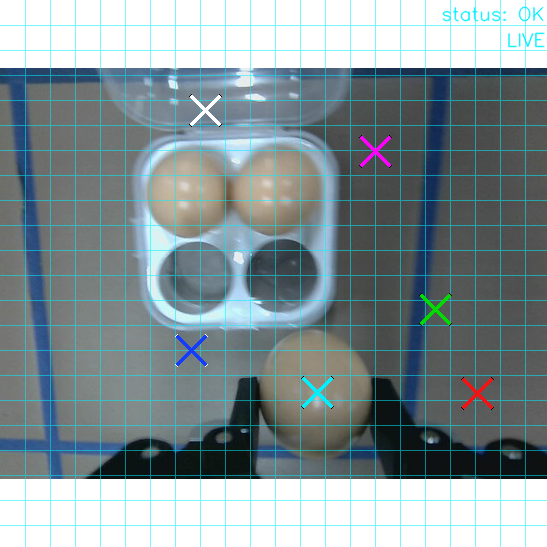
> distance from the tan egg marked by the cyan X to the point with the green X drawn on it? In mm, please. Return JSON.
{"value_mm": 144}
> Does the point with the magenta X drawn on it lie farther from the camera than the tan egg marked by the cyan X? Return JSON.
{"value": true}
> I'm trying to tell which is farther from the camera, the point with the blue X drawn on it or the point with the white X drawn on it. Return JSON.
{"value": "point with the blue X drawn on it"}
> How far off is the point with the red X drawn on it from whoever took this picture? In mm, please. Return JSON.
{"value_mm": 255}
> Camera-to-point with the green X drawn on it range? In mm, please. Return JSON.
{"value_mm": 245}
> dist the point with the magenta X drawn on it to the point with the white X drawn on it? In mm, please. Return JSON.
{"value_mm": 99}
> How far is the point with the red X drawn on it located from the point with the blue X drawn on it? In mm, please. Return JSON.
{"value_mm": 186}
